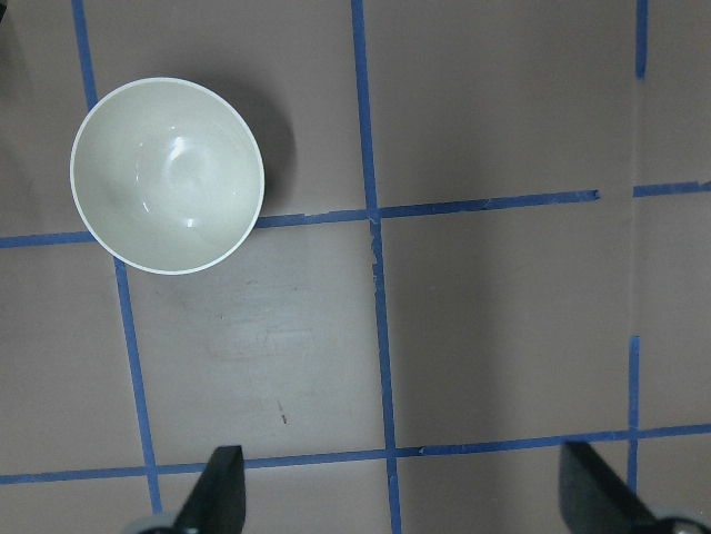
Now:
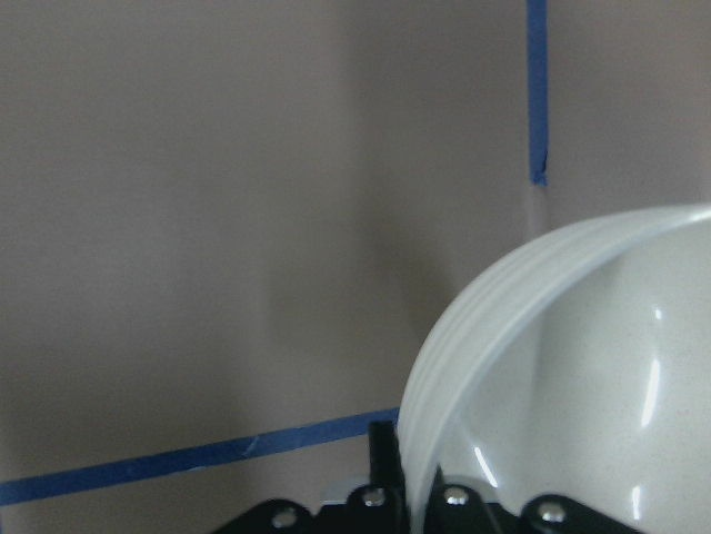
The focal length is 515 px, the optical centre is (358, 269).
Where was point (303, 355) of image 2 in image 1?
[513, 162]
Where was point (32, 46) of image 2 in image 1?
[410, 18]
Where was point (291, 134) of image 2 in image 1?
[515, 54]
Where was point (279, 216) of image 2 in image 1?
[506, 93]
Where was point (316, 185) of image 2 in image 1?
[525, 78]
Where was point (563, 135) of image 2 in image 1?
[656, 53]
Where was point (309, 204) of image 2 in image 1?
[521, 87]
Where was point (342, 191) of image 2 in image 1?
[537, 81]
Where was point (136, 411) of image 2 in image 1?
[436, 181]
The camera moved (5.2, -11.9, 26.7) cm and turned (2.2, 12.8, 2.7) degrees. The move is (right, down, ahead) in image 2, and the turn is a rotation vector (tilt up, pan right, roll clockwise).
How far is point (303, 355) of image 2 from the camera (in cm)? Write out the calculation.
In image 1: (513, 162)
Lens distortion: small
With the camera's turn undone = (513, 162) rotated by (-2.2, -12.8, -2.7) degrees = (388, 182)
Shift in y = 182 - 355 = -173 px
Pixels from centre = 182 - 269 = -87 px
Depth = (focal length * move down - pixels from centre * move ahead) / shift = (515 * (-11.9) - (-87) * 26.7) / (-173) = (-6128.5 - (-2322.9)) / (-173) = -3805.6 / (-173) = 22.0 cm
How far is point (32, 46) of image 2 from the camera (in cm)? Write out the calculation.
In image 1: (410, 18)
Lens distortion: small
With the camera's turn undone = (410, 18) rotated by (-2.2, -12.8, -2.7) degrees = (283, 41)
Shift in x = 283 - 32 = 251 px
Pixels from centre = 283 - 358 = -75 px
Depth = (focal length * move right - pixels from centre * move ahead) / shift = (515 * 5.2 - (-75) * 26.7) / 251 = (2678 - (-2002.5)) / 251 = 4680.5 / 251 = 18.6 cm
